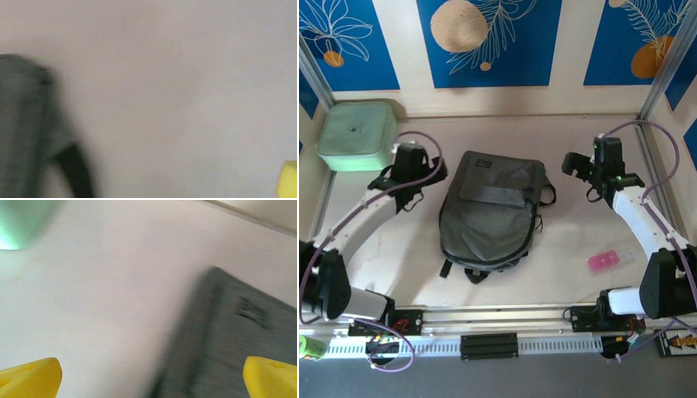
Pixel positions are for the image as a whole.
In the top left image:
(1) Along the approach direction, how far must the gripper still advance to reach the black strap at (79, 194) (cm)?
Solution: Looks like 11.2 cm.
(2) To point the jaws dead-on at the black strap at (79, 194), how much should they move horizontally and vertically in the gripper frame (cm)?
Solution: 3.3 cm left and 13.7 cm down should do it.
